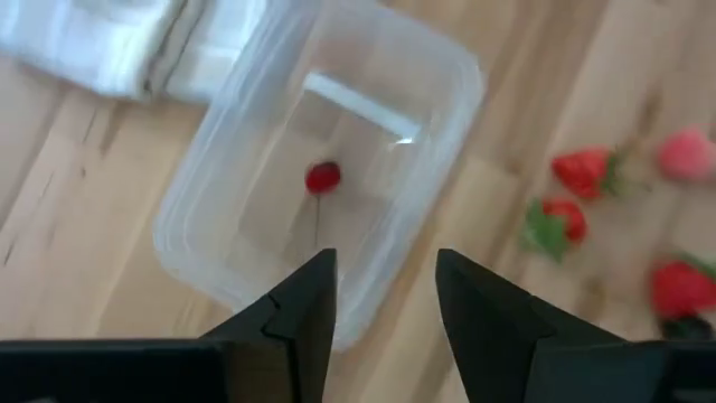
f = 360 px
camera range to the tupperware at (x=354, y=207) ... 24cm.
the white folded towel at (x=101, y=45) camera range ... 22cm.
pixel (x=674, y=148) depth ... 22cm.
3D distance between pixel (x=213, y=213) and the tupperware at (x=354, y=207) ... 9cm.
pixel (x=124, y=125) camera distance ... 24cm.
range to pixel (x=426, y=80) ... 24cm.
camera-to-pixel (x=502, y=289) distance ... 8cm.
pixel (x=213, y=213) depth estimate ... 24cm.
